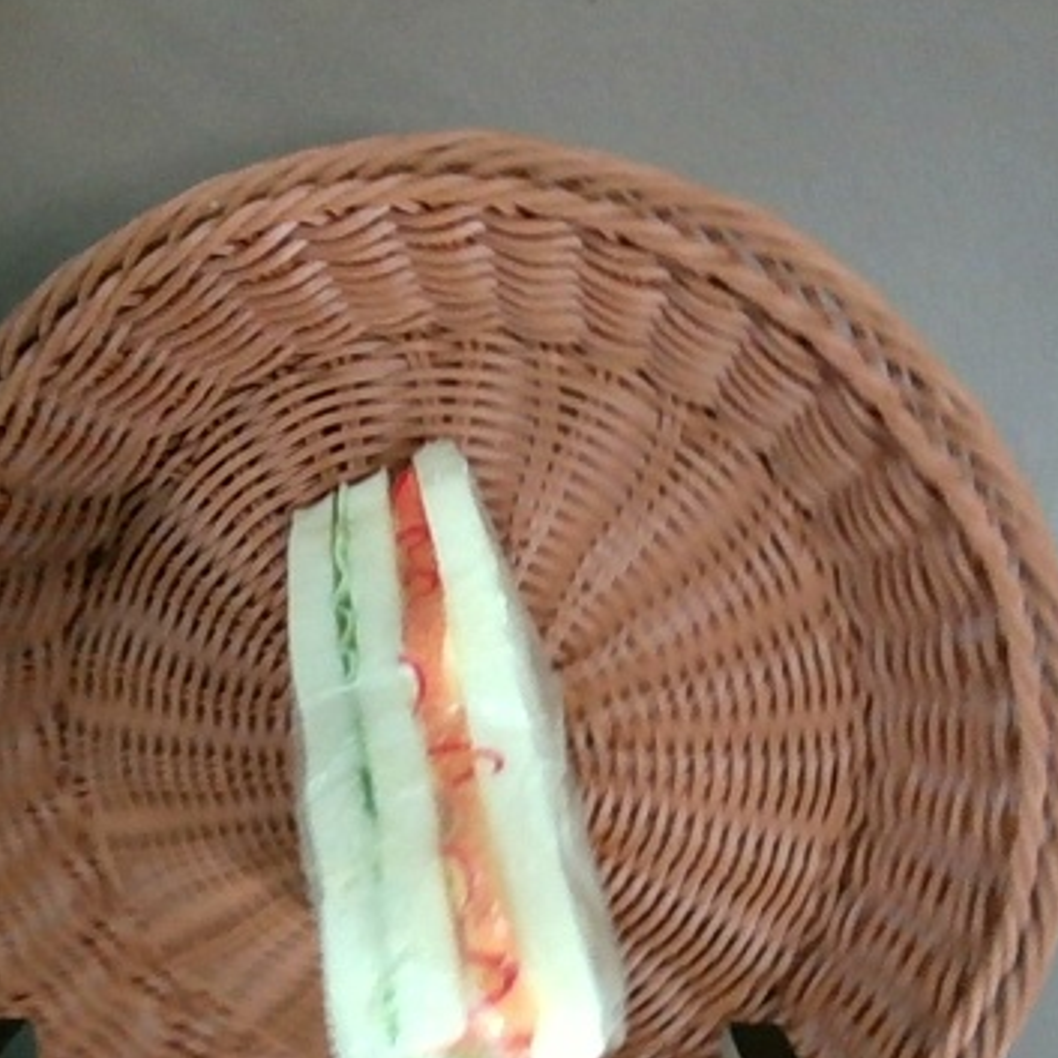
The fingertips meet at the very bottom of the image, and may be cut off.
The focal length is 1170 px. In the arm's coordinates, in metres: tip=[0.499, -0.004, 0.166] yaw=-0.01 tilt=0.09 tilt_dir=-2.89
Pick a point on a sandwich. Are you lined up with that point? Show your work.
Sandwich: pixel (436, 822)
Where the gripper would land: (432, 900)
Error right in the picture: about 0.000 m
Error up in the picture: about 0.011 m
Picture right, in the arm's axes = (cos(yaw), sin(yaw)) = (cos(-0.01), sin(-0.01)) = (1.000, -0.010)
Picture up, in the arm's axes = (-sin(yaw), cos(yaw)) = (0.010, 1.000)
Move = error right * picture right + error up * picture up = 0.000 * (1.000, -0.010) + 0.011 * (0.010, 1.000) = (0.000, 0.011) m
Target = tip + move = (0.499, -0.004) + (0.000, 0.011) = (0.499, 0.007) m
Length of the move = sqrt(0.000^2 + 0.011^2) = 0.011 m
Lined up (within 0.02 m)? 0.011 < 0.02, so yes
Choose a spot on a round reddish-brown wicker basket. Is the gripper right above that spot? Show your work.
Round reddish-brown wicker basket: pixel (825, 534)
Where the gripper would land: (432, 900)
Error right in the picture: about 0.088 m
Error up in the picture: about 0.060 m
Picture right, in the arm's axes = (cos(yaw), sin(yaw)) = (cos(-0.01), sin(-0.01)) = (1.000, -0.010)
Picture up, in the arm's axes = (-sin(yaw), cos(yaw)) = (0.010, 1.000)
Move = error right * picture right + error up * picture up = 0.088 * (1.000, -0.010) + 0.060 * (0.010, 1.000) = (0.089, 0.059) m
Target = tip + move = (0.499, -0.004) + (0.089, 0.059) = (0.588, 0.055) m
Length of the move = sqrt(0.089^2 + 0.059^2) = 0.107 m
Lined up (within 0.02 m)? 0.107 >= 0.02, so no
